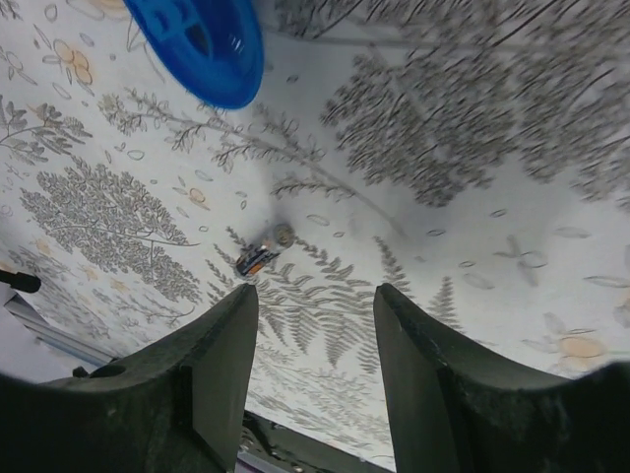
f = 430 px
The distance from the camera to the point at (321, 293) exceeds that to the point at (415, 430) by ten centimetres.
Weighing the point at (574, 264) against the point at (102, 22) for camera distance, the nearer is the point at (574, 264).
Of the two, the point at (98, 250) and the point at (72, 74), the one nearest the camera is the point at (72, 74).
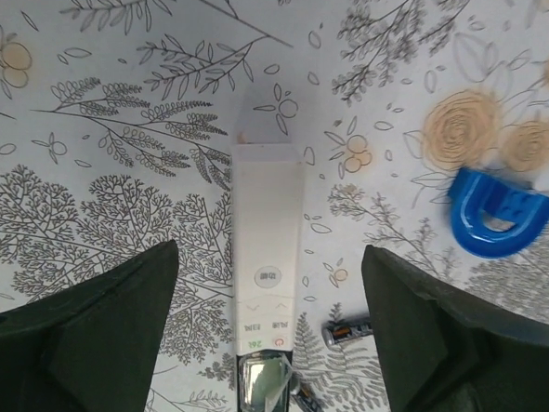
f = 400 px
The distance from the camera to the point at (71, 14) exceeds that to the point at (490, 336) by eight centimetres.
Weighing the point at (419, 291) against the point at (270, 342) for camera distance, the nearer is the point at (419, 291).
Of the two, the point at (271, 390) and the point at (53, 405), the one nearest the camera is the point at (53, 405).
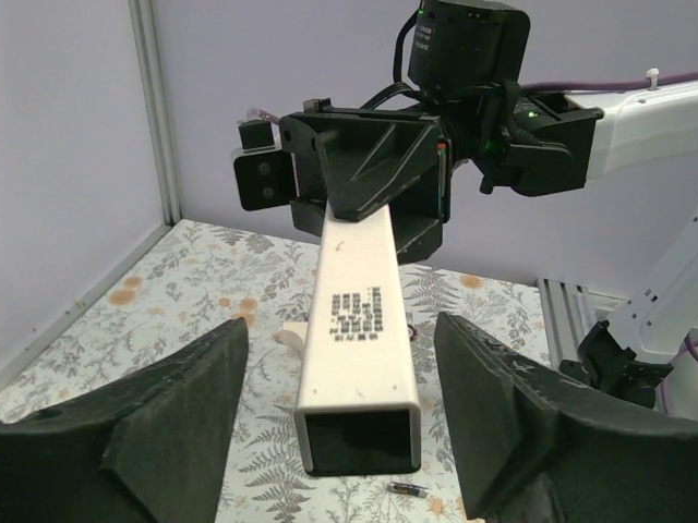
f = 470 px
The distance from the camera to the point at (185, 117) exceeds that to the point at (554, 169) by fifty-two centimetres.
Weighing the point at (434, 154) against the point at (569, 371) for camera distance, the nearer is the point at (434, 154).
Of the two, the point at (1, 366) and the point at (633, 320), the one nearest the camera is the point at (633, 320).
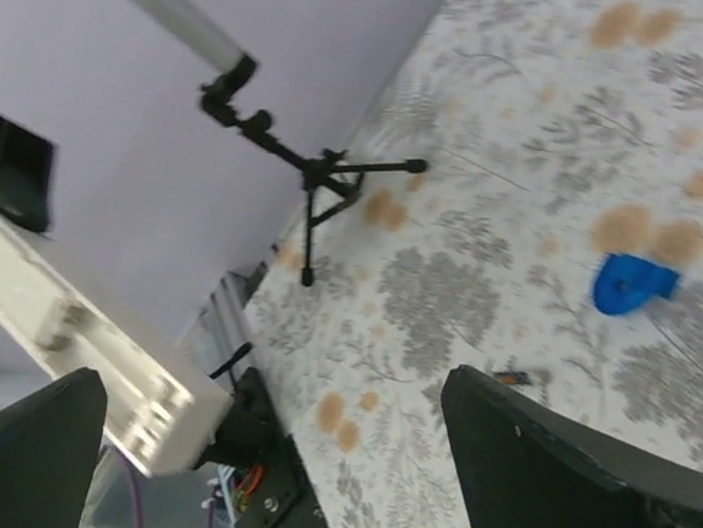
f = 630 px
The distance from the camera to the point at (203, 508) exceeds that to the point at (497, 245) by eighteen centimetres.
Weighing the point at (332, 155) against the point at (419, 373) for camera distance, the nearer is the point at (419, 373).
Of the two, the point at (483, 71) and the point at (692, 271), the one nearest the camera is the point at (692, 271).
